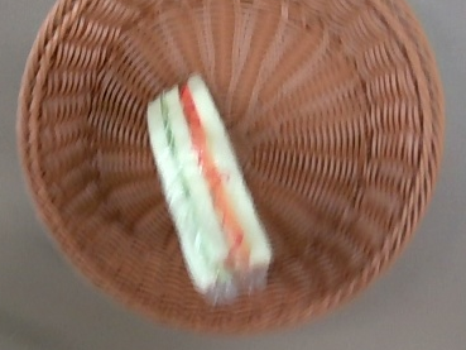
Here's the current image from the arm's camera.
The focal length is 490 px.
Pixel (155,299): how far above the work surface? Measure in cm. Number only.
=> 5
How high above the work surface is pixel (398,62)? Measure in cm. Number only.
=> 4
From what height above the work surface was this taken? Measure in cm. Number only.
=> 39
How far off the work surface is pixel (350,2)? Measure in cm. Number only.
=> 4
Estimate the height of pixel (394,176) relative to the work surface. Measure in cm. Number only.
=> 3
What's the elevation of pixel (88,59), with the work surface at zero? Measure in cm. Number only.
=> 2
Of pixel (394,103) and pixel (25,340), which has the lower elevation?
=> pixel (25,340)
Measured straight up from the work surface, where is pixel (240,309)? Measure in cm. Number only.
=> 4
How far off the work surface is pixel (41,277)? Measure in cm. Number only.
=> 0
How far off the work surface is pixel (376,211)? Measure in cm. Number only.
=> 3
